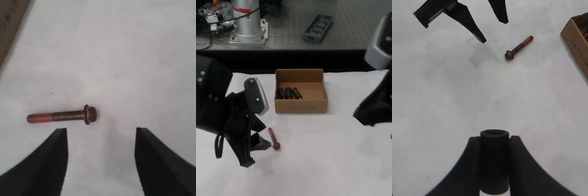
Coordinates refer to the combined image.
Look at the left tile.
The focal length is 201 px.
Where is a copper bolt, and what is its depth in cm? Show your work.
Location: (62, 116)
Edge pixels: (41, 113), (97, 114)
Apparent size = √((97 - 41)² + (114 - 113)²) = 56 px
True size ≈ 6.2 cm
Distance from the camera = focal length × true size / apparent size = 201 × 6.2 / 56 = 22.3 cm
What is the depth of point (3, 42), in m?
0.247
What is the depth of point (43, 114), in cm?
22.0
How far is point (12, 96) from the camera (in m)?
0.242
